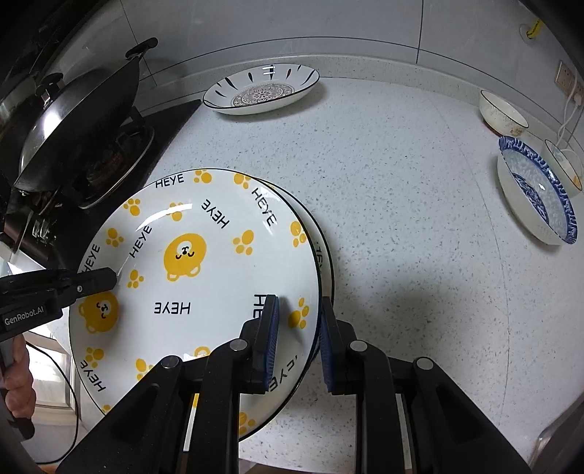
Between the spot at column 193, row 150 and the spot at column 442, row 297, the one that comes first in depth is the spot at column 442, row 297.
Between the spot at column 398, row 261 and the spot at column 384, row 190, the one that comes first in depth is the spot at column 398, row 261.
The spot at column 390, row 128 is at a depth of 0.239 meters.
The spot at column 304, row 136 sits 0.242 meters from the camera.
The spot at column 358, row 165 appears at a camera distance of 0.211 meters.
